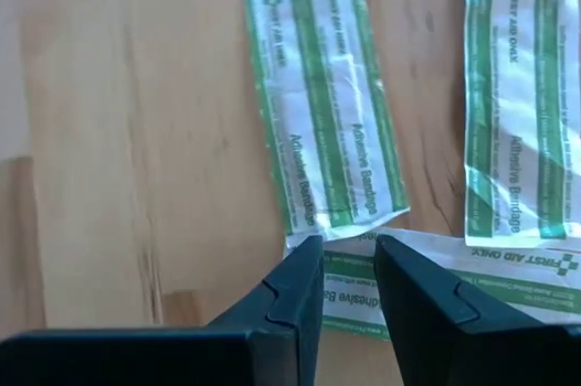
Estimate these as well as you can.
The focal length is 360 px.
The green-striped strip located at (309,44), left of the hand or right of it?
Hmm, left.
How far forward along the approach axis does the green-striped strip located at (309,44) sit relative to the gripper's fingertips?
2 cm or so.
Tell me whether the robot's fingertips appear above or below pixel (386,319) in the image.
The robot's fingertips appear above pixel (386,319) in the image.
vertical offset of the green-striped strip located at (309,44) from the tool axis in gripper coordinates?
Move 6 cm up.
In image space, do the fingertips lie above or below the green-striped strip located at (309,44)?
In the picture, the fingertips are below the green-striped strip located at (309,44).
